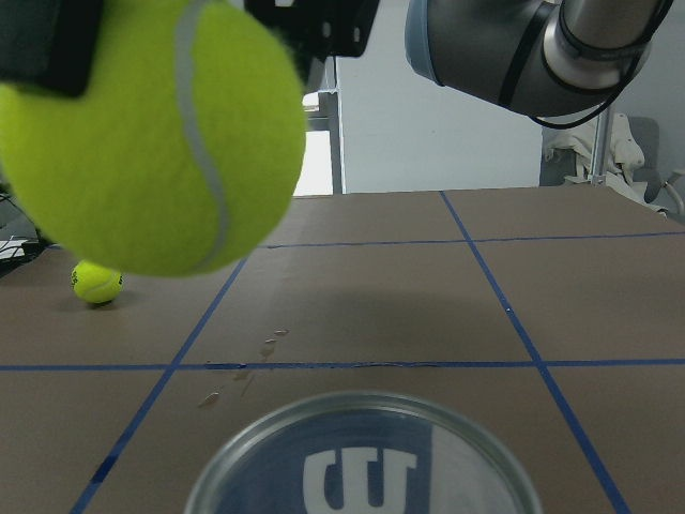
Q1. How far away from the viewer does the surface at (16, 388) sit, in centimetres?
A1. 52.9 centimetres

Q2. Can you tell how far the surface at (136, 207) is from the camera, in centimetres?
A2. 10.3 centimetres

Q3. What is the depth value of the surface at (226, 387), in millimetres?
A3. 514 millimetres

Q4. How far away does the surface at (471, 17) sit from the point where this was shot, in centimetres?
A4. 39.2 centimetres

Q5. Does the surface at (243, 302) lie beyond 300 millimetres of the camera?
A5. yes

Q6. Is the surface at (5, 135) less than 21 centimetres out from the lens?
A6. yes

